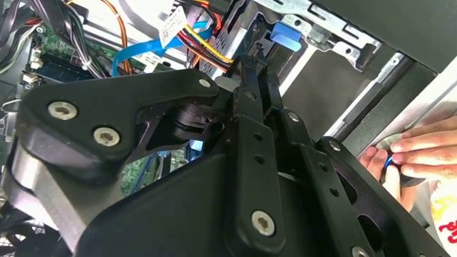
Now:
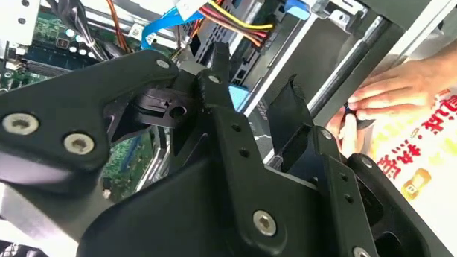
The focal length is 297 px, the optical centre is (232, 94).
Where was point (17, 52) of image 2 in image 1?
[32, 66]
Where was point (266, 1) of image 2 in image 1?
[252, 27]
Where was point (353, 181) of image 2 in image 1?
on the gripper
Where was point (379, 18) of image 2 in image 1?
[398, 55]
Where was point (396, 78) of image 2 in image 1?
[456, 131]
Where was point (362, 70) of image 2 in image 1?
[377, 119]
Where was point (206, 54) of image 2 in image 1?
hidden
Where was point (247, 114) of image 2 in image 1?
hidden
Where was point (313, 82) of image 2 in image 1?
[320, 127]
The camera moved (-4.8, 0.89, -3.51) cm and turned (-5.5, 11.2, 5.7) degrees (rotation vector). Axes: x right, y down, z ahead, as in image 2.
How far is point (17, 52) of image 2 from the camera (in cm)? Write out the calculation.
In image 1: (32, 66)
Lens distortion: small
Corrected for the turn = (32, 66) rotated by (5.5, -11.2, -5.7) degrees = (-74, 56)
Parallax in x = -74 − 17 = -91 px
Pixels from centre = -74 − 232 = -306 px
Depth = (focal length × move right − pixels from centre × move ahead) / parallax = (297 × (-4.8) − (-306) × (-3.51)) / (-91) = (-1425.6 − 1074.06) / (-91) = -2499.66 / (-91) = 27.5 cm
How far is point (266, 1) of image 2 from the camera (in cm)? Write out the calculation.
In image 1: (252, 27)
Lens distortion: small
Corrected for the turn = (252, 27) rotated by (5.5, -11.2, -5.7) degrees = (185, -3)
Parallax in x = 185 − 266 = -81 px
Pixels from centre = 185 − 232 = -47 px
Depth = (focal length × move right − pixels from centre × move ahead) / parallax = (297 × (-4.8) − (-47) × (-3.51)) / (-81) = (-1425.6 − 164.97) / (-81) = -1590.57 / (-81) = 19.6 cm
